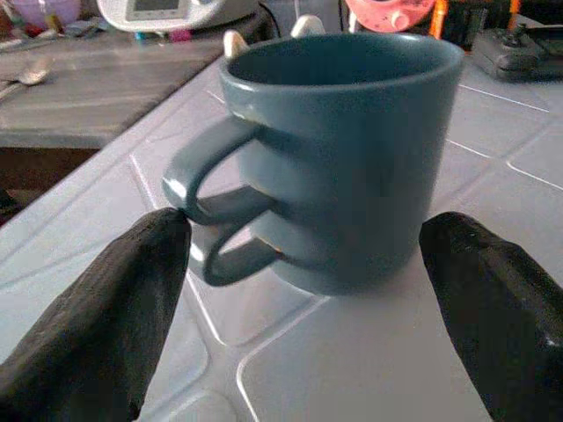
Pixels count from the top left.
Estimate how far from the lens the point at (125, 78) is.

About 0.464 meters from the camera.

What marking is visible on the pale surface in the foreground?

The surface is marked with a pattern of light lines.

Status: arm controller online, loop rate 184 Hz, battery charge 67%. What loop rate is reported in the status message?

The reported loop rate is 184 Hz.

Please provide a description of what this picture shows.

A glossy teal mug stands on a pale surface marked with light lines, between two dark gripper fingers, with various items blurred in the background.

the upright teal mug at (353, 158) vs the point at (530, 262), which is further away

That would be the upright teal mug at (353, 158).

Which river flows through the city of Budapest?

The Danube

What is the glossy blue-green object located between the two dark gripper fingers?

It is a mug.

